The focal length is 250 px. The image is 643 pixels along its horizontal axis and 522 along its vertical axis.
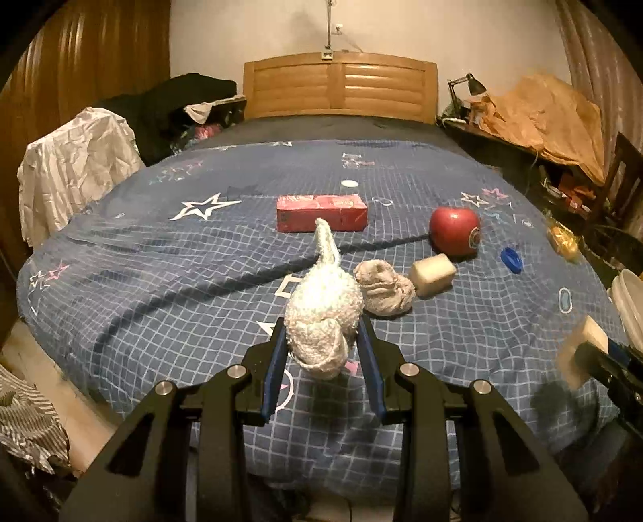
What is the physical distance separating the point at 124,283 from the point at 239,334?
0.665 ft

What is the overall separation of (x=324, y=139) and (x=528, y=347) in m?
1.03

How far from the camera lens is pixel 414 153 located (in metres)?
0.73

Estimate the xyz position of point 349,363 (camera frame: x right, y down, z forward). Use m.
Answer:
(0.020, 0.079, 0.185)

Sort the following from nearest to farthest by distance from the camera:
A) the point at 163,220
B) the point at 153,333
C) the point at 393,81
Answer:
1. the point at 153,333
2. the point at 163,220
3. the point at 393,81

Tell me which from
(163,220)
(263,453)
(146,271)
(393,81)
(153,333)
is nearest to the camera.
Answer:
(263,453)

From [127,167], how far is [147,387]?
131.7 centimetres

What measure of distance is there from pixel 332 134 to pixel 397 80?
36.54 inches

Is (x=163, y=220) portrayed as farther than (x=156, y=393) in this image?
Yes

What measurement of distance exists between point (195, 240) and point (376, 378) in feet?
1.12

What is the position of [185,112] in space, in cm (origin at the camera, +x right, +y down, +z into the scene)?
(-92.6, -101.8, 121.7)

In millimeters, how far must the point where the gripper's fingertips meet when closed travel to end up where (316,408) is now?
73

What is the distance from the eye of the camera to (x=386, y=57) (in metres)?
1.26

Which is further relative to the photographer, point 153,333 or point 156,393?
point 153,333

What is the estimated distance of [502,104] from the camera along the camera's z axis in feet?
3.45

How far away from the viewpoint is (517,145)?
3.007 feet

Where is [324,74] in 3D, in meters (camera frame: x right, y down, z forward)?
(0.001, -1.392, 1.410)

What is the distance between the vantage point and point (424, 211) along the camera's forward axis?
0.40m

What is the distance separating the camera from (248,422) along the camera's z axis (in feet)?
0.21

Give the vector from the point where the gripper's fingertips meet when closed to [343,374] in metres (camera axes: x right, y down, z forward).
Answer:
(0.015, 0.049, 0.046)

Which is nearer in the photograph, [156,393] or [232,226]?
[156,393]

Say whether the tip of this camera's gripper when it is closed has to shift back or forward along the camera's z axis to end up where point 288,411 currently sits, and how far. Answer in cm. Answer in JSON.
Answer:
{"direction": "forward", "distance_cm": 2.5}

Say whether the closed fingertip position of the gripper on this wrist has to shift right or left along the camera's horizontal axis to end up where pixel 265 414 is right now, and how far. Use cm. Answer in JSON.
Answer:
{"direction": "left", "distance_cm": 1.8}

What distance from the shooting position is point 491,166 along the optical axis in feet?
3.49

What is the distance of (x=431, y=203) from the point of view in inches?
16.97

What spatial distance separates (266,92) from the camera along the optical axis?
5.034 ft

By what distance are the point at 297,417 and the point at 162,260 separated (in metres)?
0.29
